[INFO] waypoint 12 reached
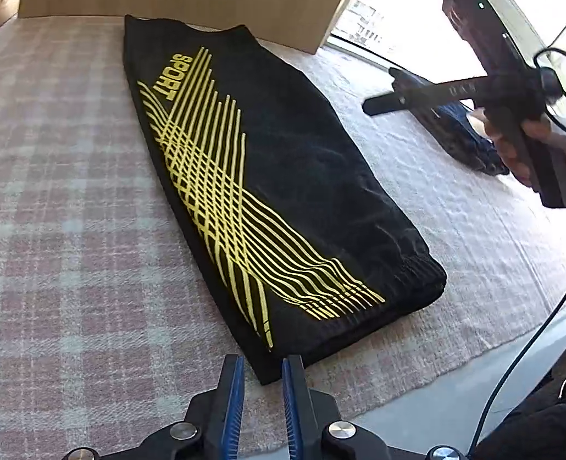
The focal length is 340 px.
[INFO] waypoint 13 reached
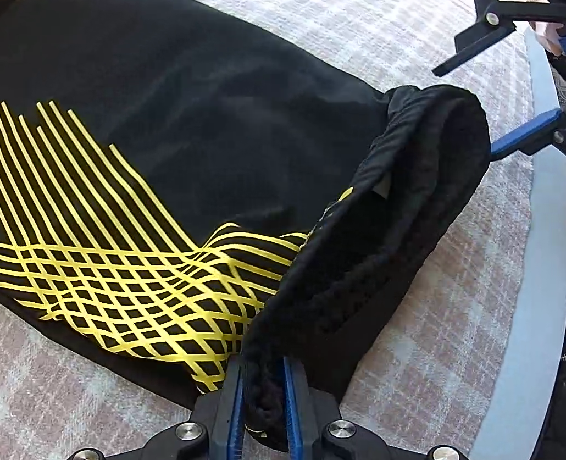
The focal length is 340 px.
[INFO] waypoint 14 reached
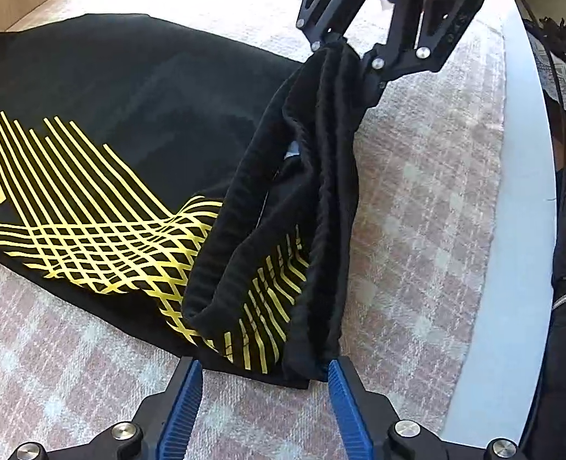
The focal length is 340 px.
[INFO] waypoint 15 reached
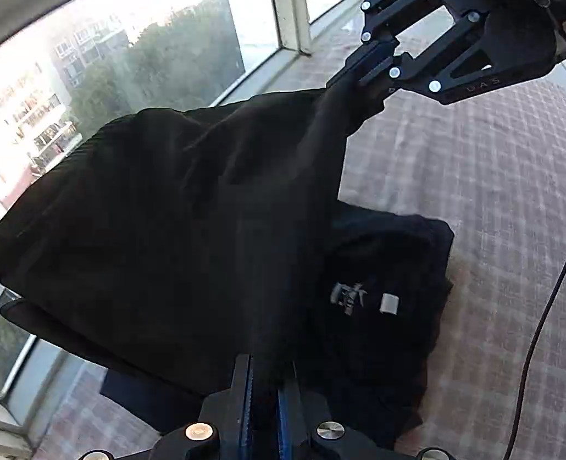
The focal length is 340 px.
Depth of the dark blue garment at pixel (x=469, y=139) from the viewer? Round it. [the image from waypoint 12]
around 57 cm

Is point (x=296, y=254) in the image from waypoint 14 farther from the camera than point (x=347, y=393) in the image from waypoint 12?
no

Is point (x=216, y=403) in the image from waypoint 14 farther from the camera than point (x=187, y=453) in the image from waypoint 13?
yes

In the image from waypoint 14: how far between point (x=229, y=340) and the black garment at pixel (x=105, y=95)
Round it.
around 17 cm

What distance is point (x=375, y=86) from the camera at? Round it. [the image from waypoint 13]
around 23 cm

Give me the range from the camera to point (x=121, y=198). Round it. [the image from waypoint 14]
around 16 cm

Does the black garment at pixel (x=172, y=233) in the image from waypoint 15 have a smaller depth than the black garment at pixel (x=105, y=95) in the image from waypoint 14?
yes

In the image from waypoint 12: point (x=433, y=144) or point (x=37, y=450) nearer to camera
point (x=37, y=450)

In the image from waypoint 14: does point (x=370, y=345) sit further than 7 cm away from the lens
yes

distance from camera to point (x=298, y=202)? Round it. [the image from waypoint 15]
around 14 cm

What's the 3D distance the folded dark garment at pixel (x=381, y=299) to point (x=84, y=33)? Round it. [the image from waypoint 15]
around 40 cm

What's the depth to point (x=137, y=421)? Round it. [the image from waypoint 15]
around 27 cm

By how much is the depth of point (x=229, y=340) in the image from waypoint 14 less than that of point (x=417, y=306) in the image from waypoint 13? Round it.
4 cm

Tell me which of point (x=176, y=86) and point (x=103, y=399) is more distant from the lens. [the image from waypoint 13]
point (x=176, y=86)

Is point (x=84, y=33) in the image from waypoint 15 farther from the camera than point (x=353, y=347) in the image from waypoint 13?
yes

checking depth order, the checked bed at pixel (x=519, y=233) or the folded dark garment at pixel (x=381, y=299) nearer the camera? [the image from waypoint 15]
the folded dark garment

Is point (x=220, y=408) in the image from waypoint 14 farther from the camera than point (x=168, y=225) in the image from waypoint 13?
no

